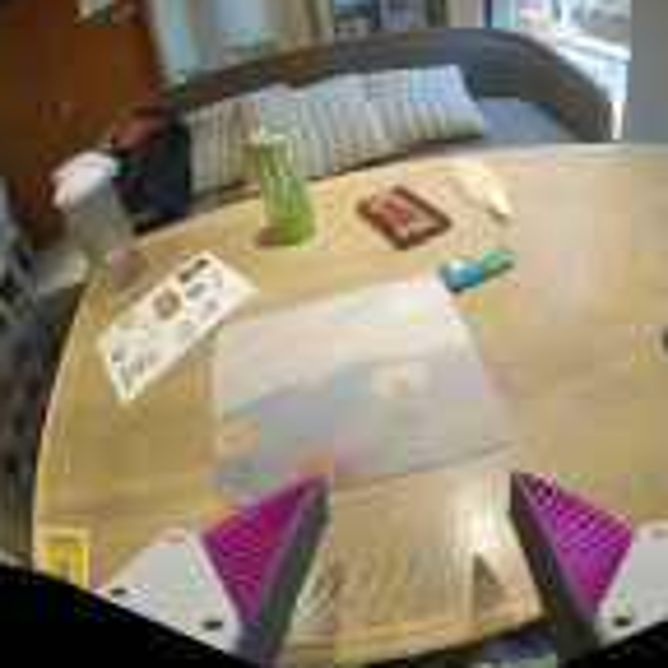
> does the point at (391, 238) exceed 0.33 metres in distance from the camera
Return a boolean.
True
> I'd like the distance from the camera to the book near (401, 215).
0.503 metres
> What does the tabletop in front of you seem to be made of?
Wood
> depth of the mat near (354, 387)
0.367 metres
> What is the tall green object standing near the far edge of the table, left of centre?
A drink can
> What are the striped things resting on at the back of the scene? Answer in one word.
Sofa
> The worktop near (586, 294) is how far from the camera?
0.375 metres
